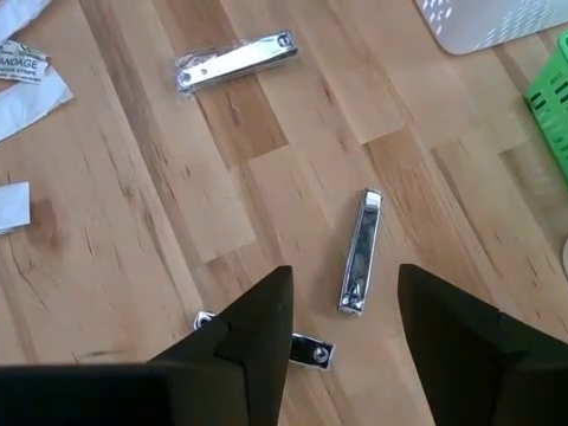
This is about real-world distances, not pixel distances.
- measured distance the spot at pixel (x=395, y=76) to the spot at pixel (x=201, y=299): 20.0 centimetres
- distance from the spot at pixel (x=122, y=299) to the spot at pixel (x=389, y=410): 16.6 centimetres
- range to the spot at pixel (x=241, y=85): 26.0 centimetres
